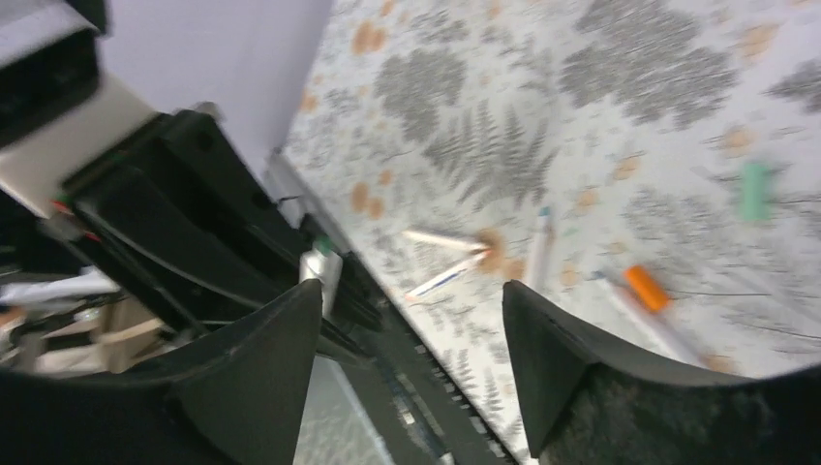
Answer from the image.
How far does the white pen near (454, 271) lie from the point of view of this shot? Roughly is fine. 385 mm
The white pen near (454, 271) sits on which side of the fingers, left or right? right
